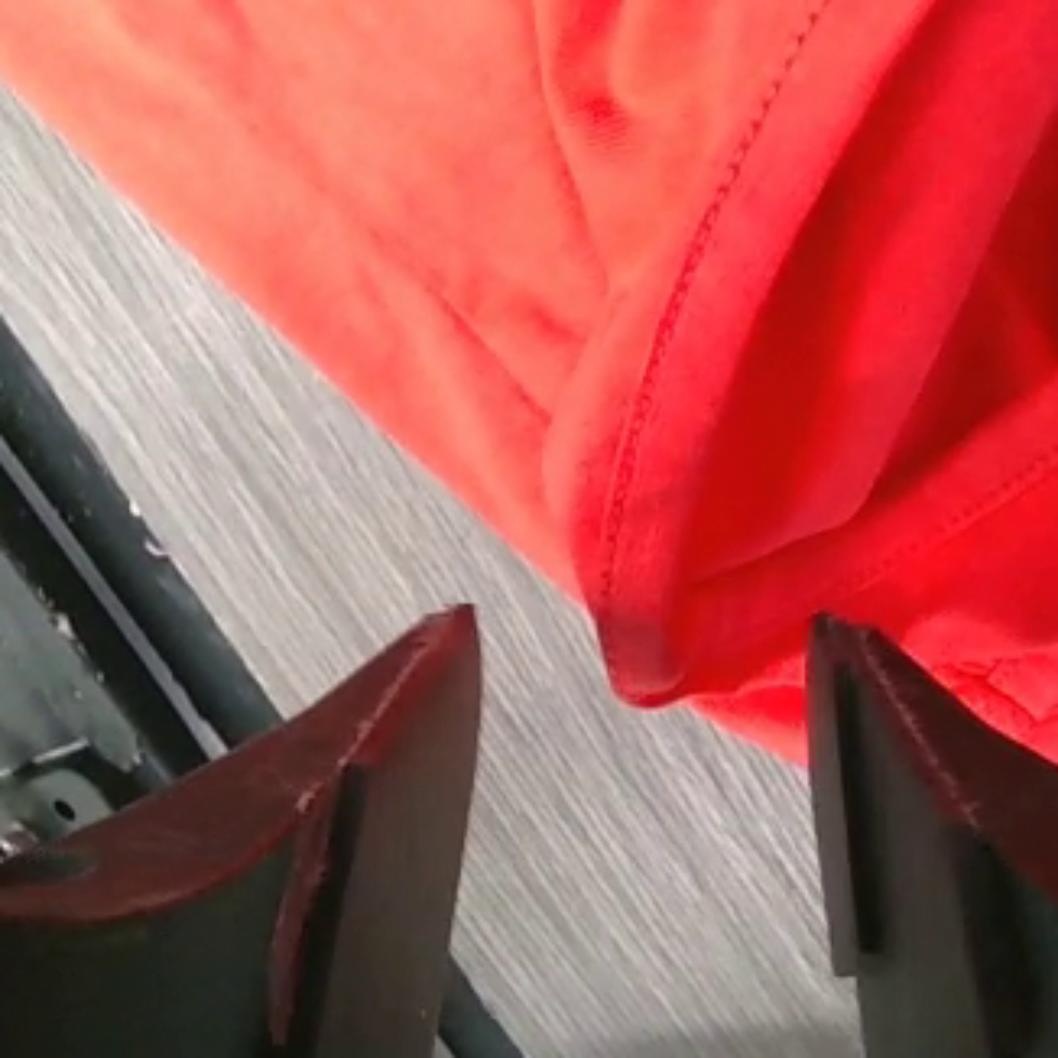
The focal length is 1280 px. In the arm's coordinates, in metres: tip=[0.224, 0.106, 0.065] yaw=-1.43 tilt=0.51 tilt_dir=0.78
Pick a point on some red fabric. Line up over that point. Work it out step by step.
Red fabric: pixel (1049, 199)
Where the gripper would land: (670, 614)
Error right in the picture ≈ 0.037 m
Error up in the picture ≈ 0.047 m
Picture right, in the arm's axes = (cos(yaw), sin(yaw)) = (cos(-1.43), sin(-1.43)) = (0.140, -0.990)
Picture up, in the arm's axes = (-sin(yaw), cos(yaw)) = (0.990, 0.140)
Move = error right × picture right + error up × picture up = 0.037 × (0.140, -0.990) + 0.047 × (0.990, 0.140) = (0.052, -0.030) m
New position = tip + move = (0.224, 0.106) + (0.052, -0.030) = (0.276, 0.076) m
Distance to move = √(0.052² + (-0.030)²) = 0.060 m
Lined up already (within 0.02 m)? 0.060 ≥ 0.02, so no
